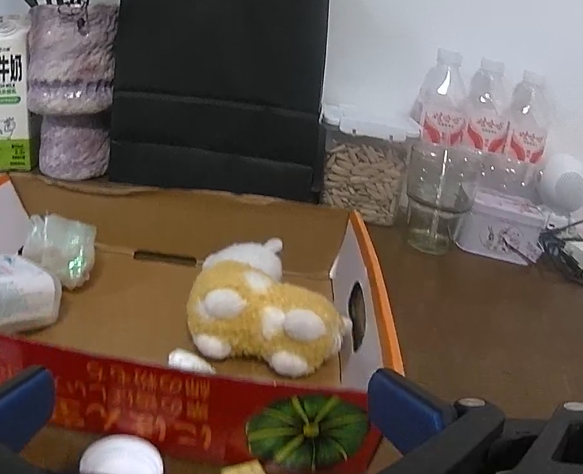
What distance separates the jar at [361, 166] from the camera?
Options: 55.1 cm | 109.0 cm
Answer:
55.1 cm
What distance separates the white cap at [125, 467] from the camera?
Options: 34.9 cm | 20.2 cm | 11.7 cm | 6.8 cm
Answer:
20.2 cm
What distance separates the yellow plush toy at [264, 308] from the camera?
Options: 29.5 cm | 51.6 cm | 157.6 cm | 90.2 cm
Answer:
29.5 cm
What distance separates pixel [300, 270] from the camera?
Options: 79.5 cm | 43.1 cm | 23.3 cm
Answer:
43.1 cm
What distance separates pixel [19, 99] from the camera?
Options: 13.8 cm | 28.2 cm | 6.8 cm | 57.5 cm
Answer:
57.5 cm
